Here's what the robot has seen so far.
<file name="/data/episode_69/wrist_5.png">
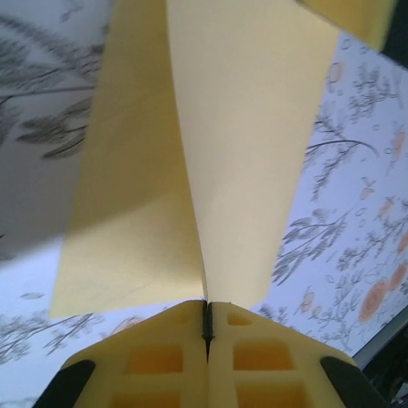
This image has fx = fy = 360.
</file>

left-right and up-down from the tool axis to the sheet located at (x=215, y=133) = Right 0.004 m / up 0.033 m.
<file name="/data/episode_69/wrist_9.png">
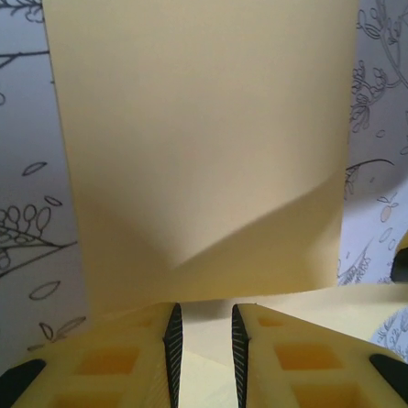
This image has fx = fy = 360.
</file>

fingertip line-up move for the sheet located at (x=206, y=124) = Left 0.000 m / up 0.046 m.
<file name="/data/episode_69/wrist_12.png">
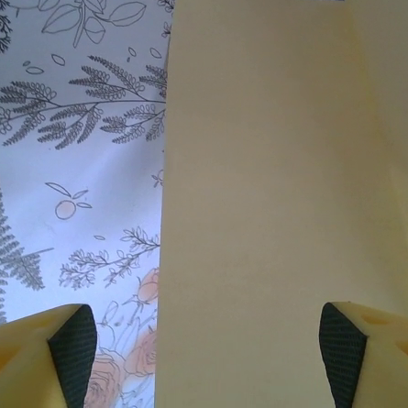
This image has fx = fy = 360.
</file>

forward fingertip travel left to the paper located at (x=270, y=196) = 0.111 m.
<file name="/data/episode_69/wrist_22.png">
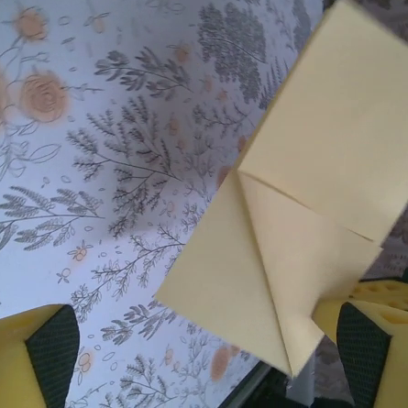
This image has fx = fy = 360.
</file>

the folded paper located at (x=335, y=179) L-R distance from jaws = Right 0.072 m.
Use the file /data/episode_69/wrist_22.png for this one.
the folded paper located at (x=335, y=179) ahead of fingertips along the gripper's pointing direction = 0.111 m.
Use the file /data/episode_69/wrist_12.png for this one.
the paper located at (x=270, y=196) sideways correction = Right 0.038 m.
